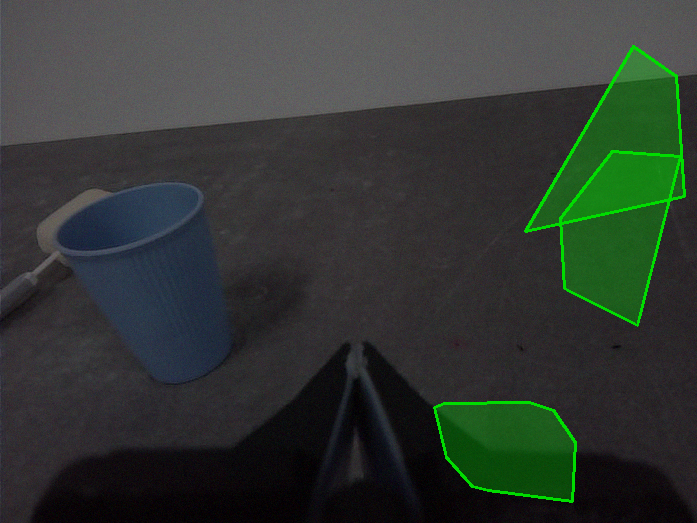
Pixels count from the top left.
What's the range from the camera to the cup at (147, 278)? around 26.0cm
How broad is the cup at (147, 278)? around 7.0cm
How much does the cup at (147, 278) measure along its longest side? around 12.4cm
